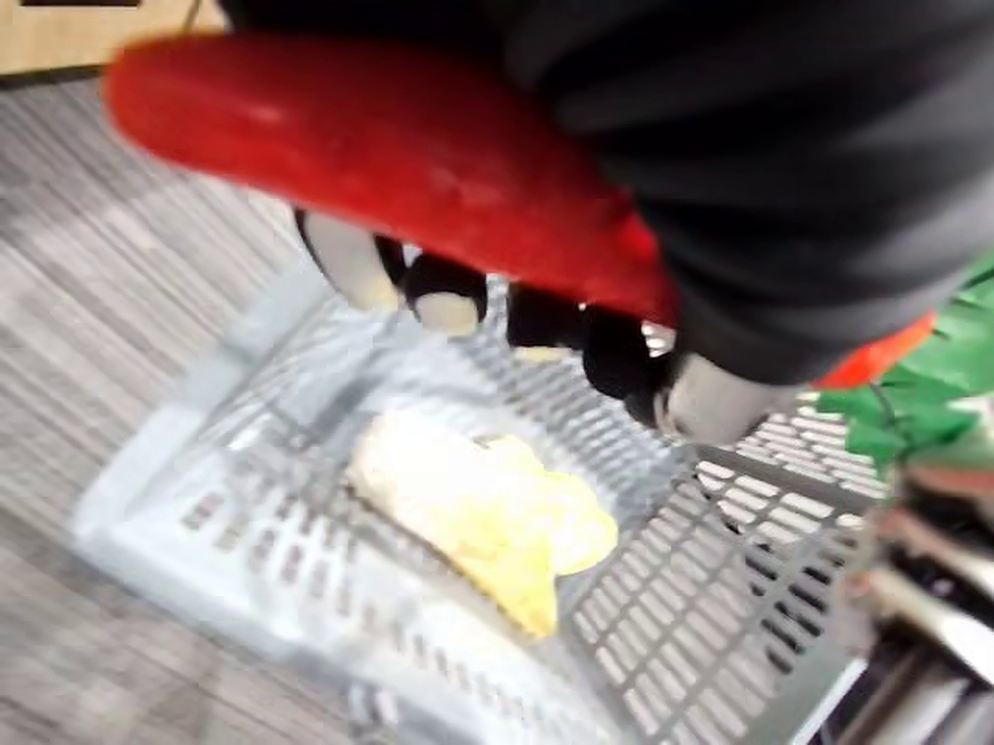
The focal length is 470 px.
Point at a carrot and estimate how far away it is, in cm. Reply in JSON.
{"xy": [389, 155], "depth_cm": 6.7}
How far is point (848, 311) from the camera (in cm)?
6.0
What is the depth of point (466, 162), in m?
0.07
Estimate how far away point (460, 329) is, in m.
0.12
